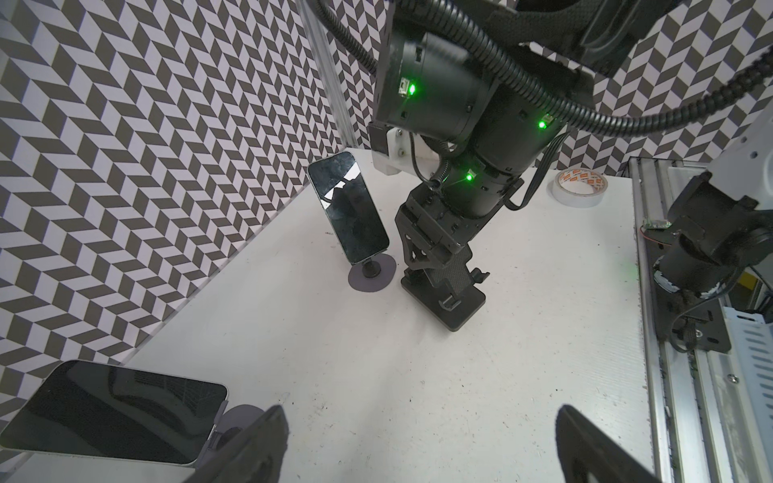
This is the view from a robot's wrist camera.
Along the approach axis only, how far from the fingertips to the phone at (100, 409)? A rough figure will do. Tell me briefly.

Approximately 11 centimetres.

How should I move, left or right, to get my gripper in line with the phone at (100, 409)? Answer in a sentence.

I'd say left.

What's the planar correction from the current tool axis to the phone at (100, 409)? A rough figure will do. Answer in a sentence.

Shift 29 centimetres to the left and 14 centimetres down.

